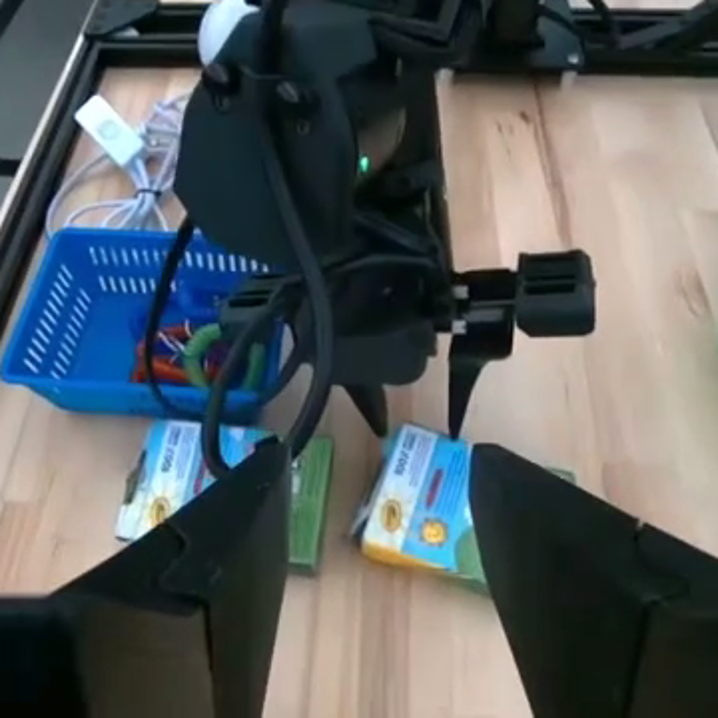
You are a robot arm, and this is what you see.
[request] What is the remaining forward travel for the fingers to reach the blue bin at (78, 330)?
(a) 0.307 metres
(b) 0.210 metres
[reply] a
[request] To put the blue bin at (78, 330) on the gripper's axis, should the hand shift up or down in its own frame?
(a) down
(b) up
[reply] a
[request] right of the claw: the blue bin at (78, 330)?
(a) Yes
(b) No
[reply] b
